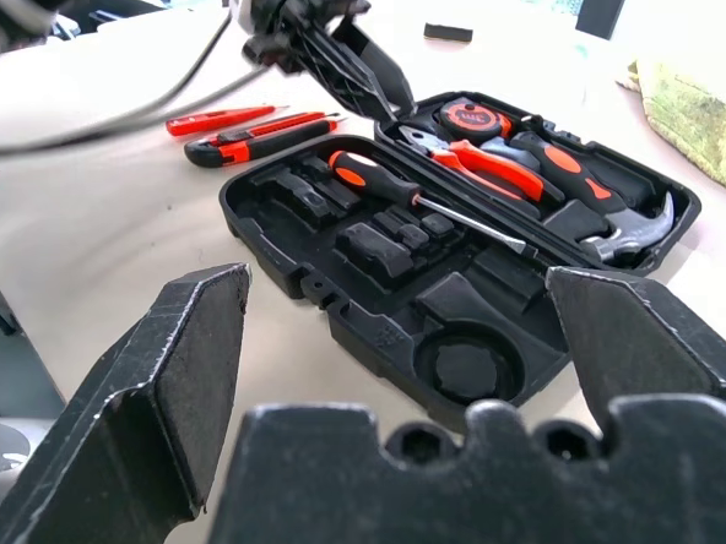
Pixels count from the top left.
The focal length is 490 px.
Input: i need the depth for the spot at pixel x=630, y=278
I need it in cm. Round it. Spell it out.
Output: eight centimetres
Input: is the spot at pixel x=388, y=109 further away than 20 centimetres from cam
Output: yes
Input: Give me the direct distance from the spot at pixel x=254, y=174 to the spot at pixel x=166, y=520. I need it in cm. Round it. Spell it out.
Output: thirty-one centimetres
Input: Depth of the spot at pixel x=703, y=538 from the viewer in cm? Round it. Spell it out.
Output: four centimetres
Input: Guess how far the spot at pixel x=254, y=174 is from the lens. I need it in cm. Round it. Spell it out.
Output: thirty-five centimetres
